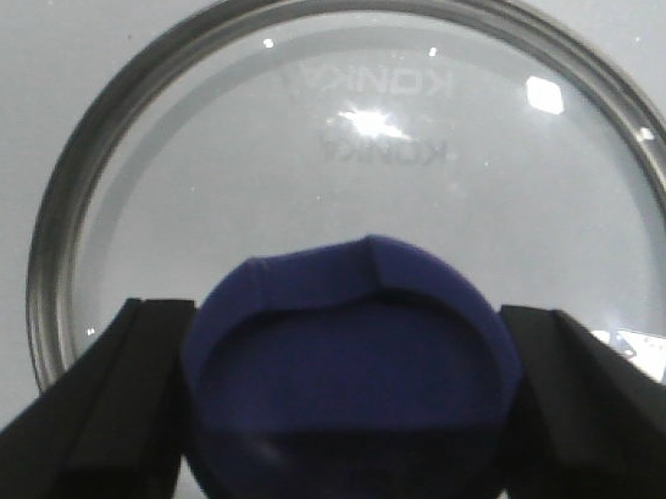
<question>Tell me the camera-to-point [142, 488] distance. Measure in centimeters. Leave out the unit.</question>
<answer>7.7</answer>
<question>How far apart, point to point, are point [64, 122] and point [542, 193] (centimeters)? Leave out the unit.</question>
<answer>13.4</answer>
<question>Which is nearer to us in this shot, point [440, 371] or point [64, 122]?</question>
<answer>point [440, 371]</answer>
